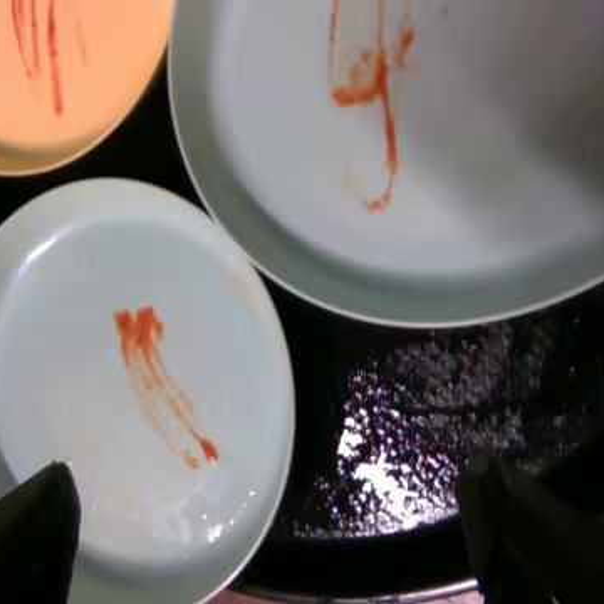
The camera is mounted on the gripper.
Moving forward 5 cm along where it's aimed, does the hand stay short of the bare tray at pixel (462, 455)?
Yes.
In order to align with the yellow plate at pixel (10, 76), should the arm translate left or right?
Pretty sure it's left.
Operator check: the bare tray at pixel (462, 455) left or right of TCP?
I'd say right.
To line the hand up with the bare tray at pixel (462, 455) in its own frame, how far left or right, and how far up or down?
The gripper should go 7.1 cm right and 5.6 cm down.
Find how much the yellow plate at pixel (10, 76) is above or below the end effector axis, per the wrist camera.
Nudge it 6.1 cm up.
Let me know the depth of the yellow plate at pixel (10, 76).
Around 25.9 cm.
